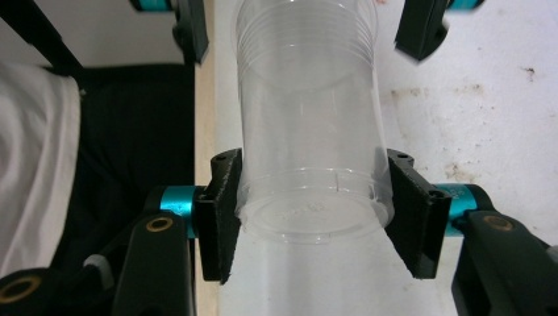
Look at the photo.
Query: distance camera the point at (215, 67)
(in cm) Round it. Reply in plain English.
Result: The point at (215, 67) is at a depth of 23 centimetres.
Query: Distance of the point at (327, 129) from the lens in cm? Round it. Reply in plain English.
Result: The camera is separated from the point at (327, 129) by 8 centimetres.
Query: Find the distance between the point at (337, 207) and the camera. (in cm) Round it. Reply in plain English.
Result: The z-distance from the camera to the point at (337, 207) is 9 centimetres.
Query: Which is closer to where the photo was taken from, the point at (261, 117) or the point at (48, 198)? Reply in plain English.
Result: Looking at the point at (261, 117) and the point at (48, 198), the camera sits closer to the point at (261, 117).
Query: Measure the point at (48, 198) to the point at (215, 67), straight line. (in cm) Round it. Reply in plain English.
Result: The point at (215, 67) lies at a distance from the point at (48, 198) of about 22 centimetres.
Query: I'm trying to figure out if the point at (63, 196) or the point at (492, 232) is closer to the camera. Which? Reply in plain English.
Result: For the point at (63, 196) versus the point at (492, 232), closer to the camera is the point at (492, 232).
Query: Next, the distance between the point at (492, 232) and the point at (337, 207). (in cm) Round it. Reply in plain English.
Result: The point at (492, 232) and the point at (337, 207) sit about 4 centimetres from each other.
Query: Estimate the distance that separates the point at (261, 117) and the point at (327, 129). (in cm) Round it. Reply in plain English.
Result: Measured in 3D, the distance from the point at (261, 117) to the point at (327, 129) is 2 centimetres.
